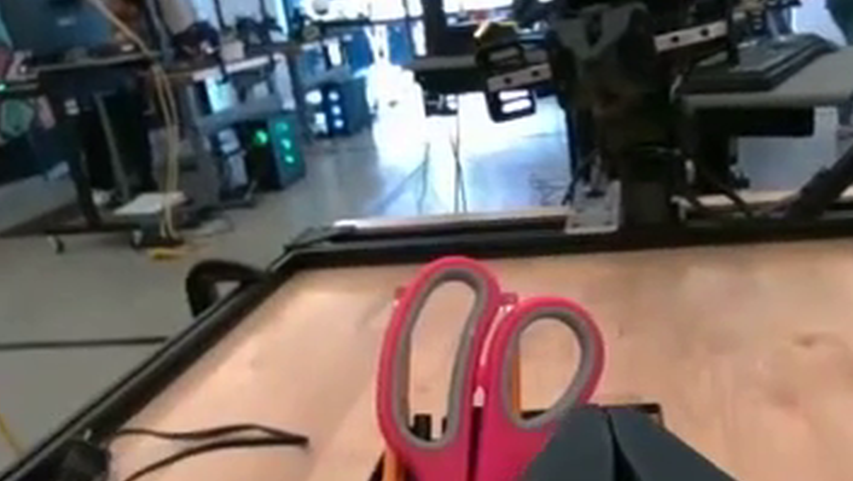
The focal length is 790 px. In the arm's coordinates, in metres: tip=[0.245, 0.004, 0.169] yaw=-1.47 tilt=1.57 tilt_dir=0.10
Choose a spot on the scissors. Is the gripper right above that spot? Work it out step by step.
Scissors: at (465, 465)
Where the gripper would land: below the image
Error right in the image ≈ -0.036 m
Error up in the image ≈ 0.114 m
Image right, in the arm's axes = (cos(yaw), sin(yaw)) = (cos(-1.47), sin(-1.47)) = (0.101, -0.995)
Image up, in the arm's axes = (-sin(yaw), cos(yaw)) = (0.995, 0.101)
Move = error right × image right + error up × image up = -0.036 × (0.101, -0.995) + 0.114 × (0.995, 0.101) = (0.110, 0.047) m
Goal = tip + move = (0.245, 0.004) + (0.110, 0.047) = (0.355, 0.051) m
Distance to move = √(0.110² + 0.047²) = 0.120 m
Lined up (within 0.02 m)? 0.120 ≥ 0.02, so no
